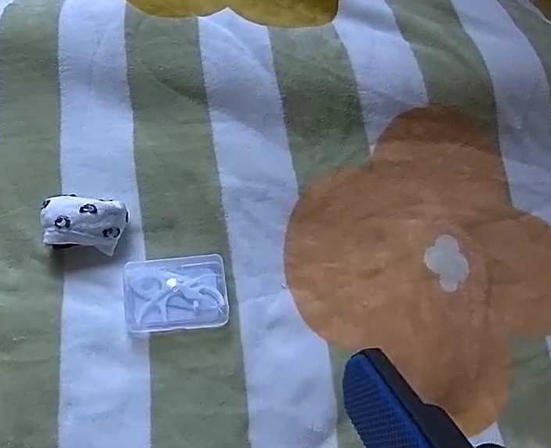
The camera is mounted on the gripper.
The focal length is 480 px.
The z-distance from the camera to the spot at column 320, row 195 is 15.2 inches.
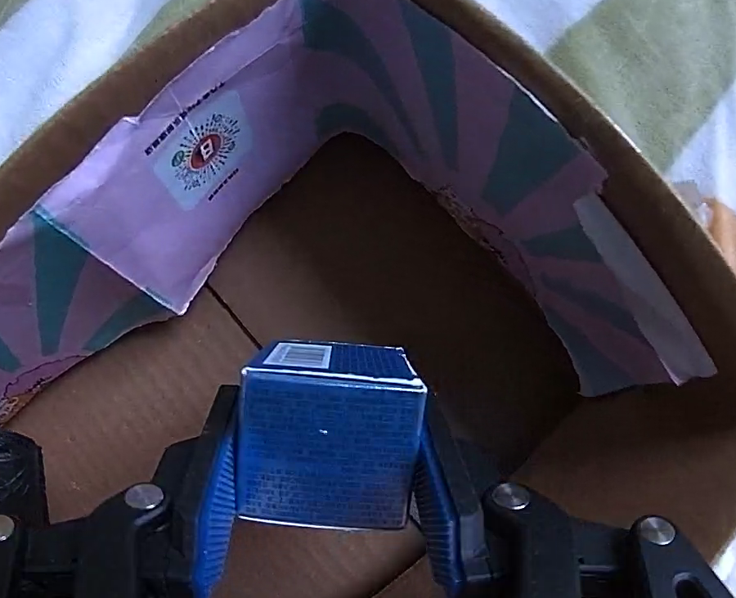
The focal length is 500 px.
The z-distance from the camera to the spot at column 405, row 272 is 6.4 inches.
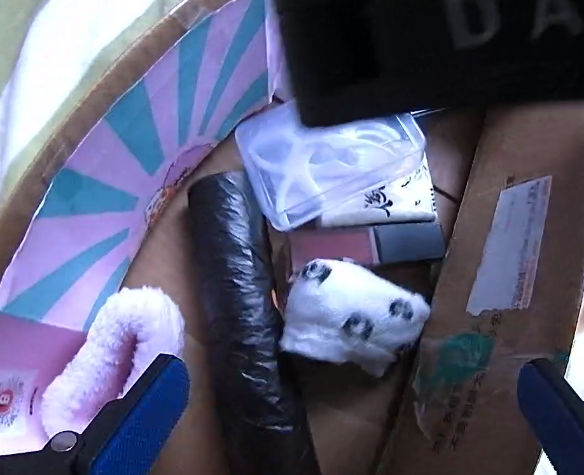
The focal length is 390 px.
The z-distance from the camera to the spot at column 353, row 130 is 7.8 inches.
